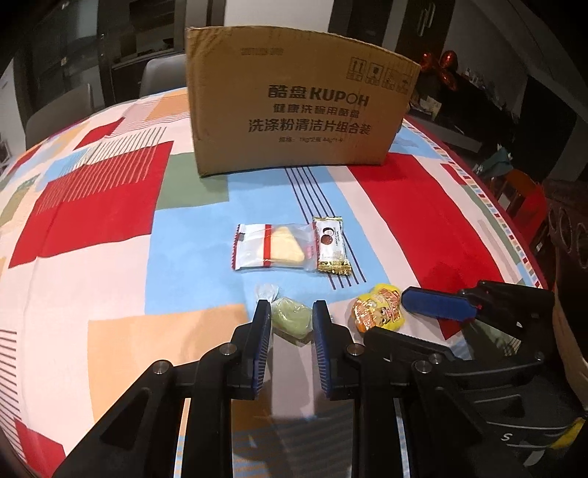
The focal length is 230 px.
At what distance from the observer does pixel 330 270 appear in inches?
6.40

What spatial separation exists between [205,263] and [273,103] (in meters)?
0.146

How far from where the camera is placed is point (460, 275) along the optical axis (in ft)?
0.605

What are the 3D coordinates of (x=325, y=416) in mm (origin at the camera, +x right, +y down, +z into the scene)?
(20, 99, 107)

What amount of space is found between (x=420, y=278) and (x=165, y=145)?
34.1cm

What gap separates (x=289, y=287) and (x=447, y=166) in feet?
1.304

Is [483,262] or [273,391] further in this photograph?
[483,262]

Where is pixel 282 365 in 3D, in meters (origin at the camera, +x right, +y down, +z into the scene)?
(-0.005, 0.070, 0.124)

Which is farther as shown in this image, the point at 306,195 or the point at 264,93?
the point at 306,195

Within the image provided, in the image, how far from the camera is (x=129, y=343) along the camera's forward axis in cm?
11.3

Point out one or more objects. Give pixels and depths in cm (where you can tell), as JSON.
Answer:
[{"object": "clear-wrapped pastry", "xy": [274, 247]}, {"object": "green wrapped candy", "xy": [292, 321], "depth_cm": 12.5}, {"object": "cardboard box", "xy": [294, 99], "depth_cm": 16.9}, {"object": "small chocolate packet", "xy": [332, 245], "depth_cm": 17.1}]

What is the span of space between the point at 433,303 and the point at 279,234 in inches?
4.94

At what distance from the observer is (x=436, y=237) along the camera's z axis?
210 millimetres

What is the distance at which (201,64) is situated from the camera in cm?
11.8

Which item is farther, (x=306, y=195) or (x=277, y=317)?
(x=306, y=195)

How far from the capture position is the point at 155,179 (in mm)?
207

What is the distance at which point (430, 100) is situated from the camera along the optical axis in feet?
5.920

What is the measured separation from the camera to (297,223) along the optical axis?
18.9 centimetres
